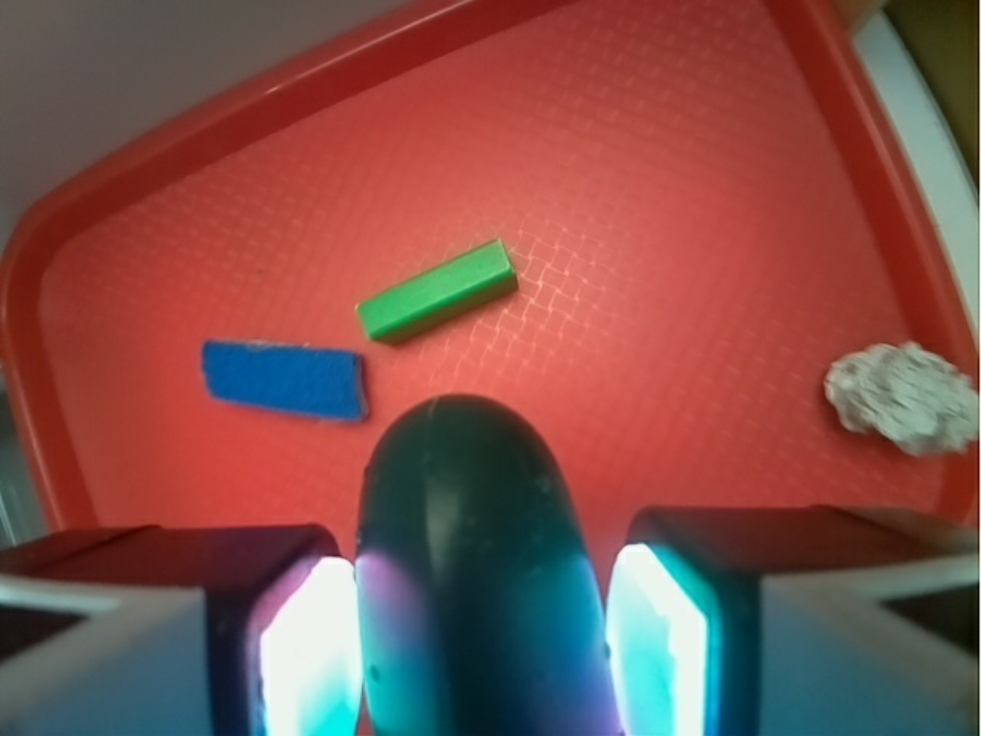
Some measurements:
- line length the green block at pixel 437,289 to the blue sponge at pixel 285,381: 7.7 cm
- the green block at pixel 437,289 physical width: 2.2 cm
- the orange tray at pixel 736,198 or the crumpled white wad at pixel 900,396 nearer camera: The crumpled white wad
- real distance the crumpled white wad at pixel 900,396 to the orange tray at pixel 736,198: 9.8 cm
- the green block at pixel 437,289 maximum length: 6.2 cm
